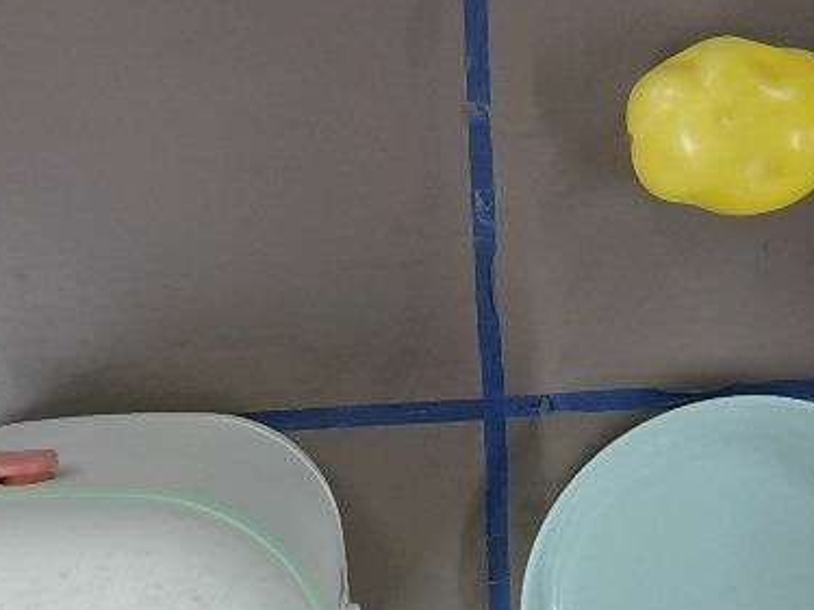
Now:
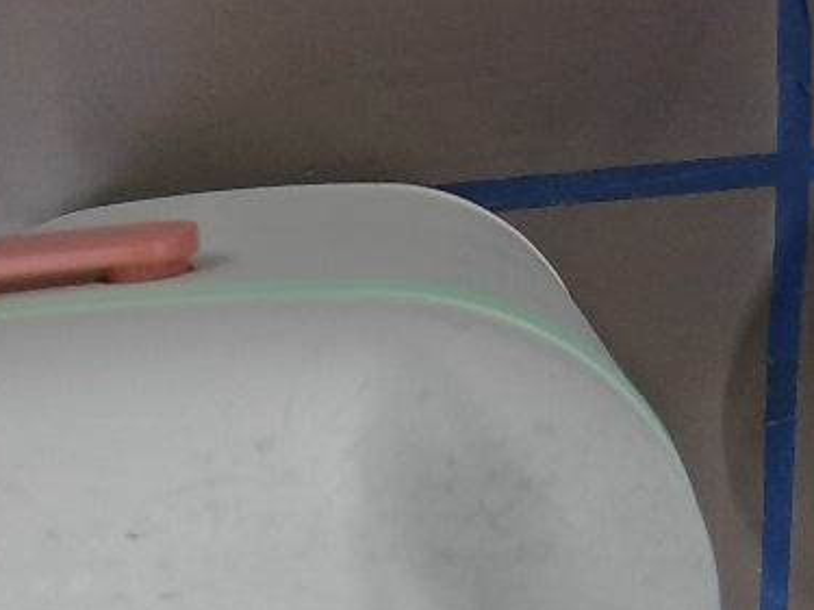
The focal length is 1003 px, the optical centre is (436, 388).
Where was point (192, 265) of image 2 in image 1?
[53, 474]
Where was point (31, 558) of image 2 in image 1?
out of view
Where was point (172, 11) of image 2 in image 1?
[84, 297]
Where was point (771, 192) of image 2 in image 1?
[480, 424]
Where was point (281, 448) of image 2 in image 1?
[73, 575]
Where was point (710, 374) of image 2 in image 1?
[446, 546]
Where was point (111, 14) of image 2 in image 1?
[45, 297]
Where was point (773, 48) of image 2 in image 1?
[474, 334]
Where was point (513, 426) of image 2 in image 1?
[194, 568]
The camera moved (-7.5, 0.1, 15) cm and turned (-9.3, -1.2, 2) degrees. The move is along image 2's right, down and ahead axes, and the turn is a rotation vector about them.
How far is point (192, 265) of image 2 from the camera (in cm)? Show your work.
Same point in image 1: (53, 474)
Lens distortion: small
Without the rotation = (53, 474) rotated by (9.3, 1.2, -2) degrees = (78, 324)
Disparity in x = 78 - 192 = -114 px
Pixels from centre = 78 - 436 = -358 px
Depth = (focal length * move right - pixels from centre * move ahead) / disparity = (1003 * (-7.5) - (-358) * 15) / (-114) = (-7522.5 - (-5370)) / (-114) = -2152.5 / (-114) = 18.9 cm
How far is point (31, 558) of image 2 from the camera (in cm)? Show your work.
Same point in image 1: out of view, so can't triangulate
Depth by eye ~ 14.6 cm
